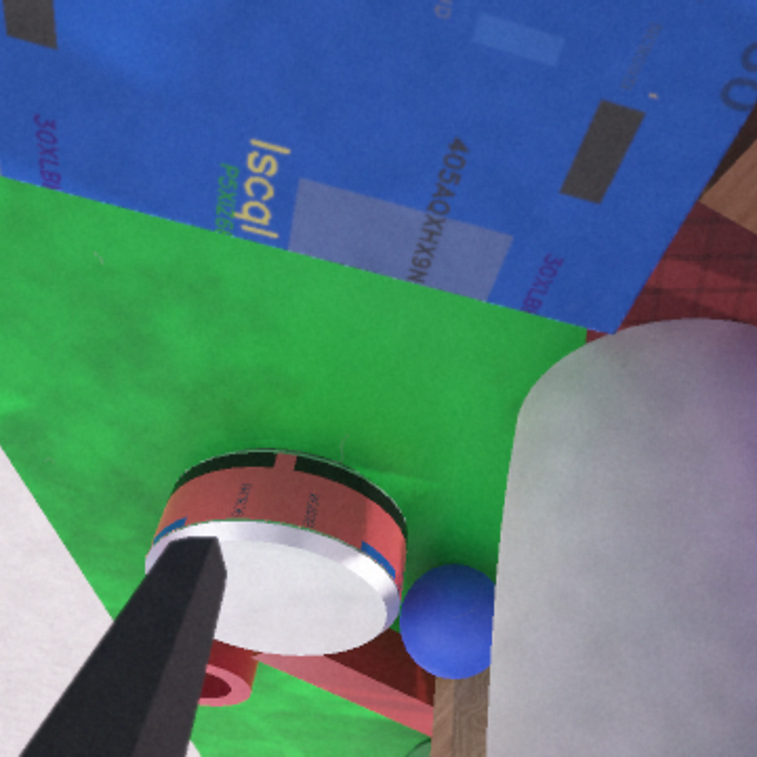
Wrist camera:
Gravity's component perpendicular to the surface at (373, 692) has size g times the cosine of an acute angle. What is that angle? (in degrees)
1 degree
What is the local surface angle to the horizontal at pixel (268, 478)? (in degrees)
90 degrees
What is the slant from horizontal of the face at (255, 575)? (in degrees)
0 degrees
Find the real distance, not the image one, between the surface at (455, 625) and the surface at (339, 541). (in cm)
6 cm
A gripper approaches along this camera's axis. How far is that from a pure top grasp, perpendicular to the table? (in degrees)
47 degrees
